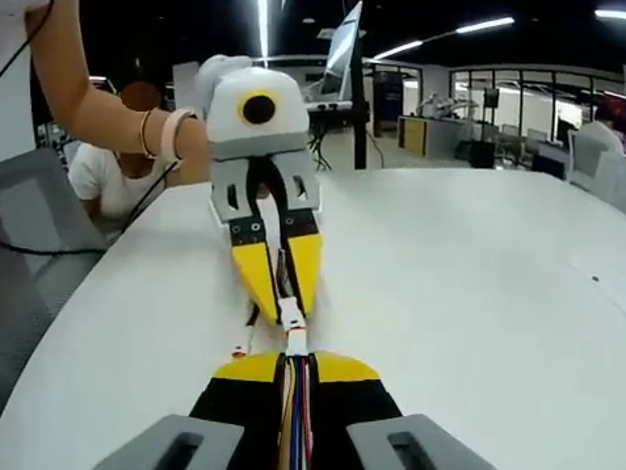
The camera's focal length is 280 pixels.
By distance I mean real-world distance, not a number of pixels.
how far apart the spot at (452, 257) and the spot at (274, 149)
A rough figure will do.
21 centimeters.
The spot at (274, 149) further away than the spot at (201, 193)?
Nope.
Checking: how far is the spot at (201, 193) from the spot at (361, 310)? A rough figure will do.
41 centimeters.
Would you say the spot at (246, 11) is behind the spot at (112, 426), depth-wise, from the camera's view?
Yep.
